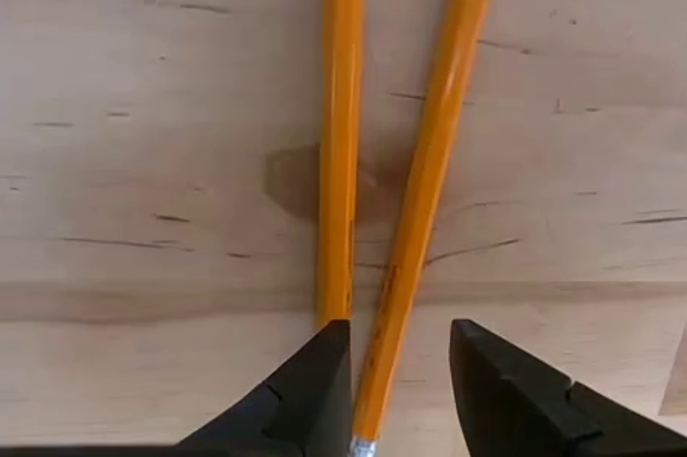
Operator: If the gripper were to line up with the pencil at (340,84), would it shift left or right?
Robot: Measured against the claw, the pencil at (340,84) lies left.
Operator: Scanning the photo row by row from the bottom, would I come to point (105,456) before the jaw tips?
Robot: Yes.
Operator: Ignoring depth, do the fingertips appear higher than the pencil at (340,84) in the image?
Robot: No.
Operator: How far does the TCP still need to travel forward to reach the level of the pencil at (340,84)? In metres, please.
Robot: To be level with the pencil at (340,84), the gripper must still advance 0.006 m.
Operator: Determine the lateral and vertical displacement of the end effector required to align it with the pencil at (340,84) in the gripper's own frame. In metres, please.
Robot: To center the pencil at (340,84) on the tool axis, the gripper moves 0.015 m left and 0.052 m up.
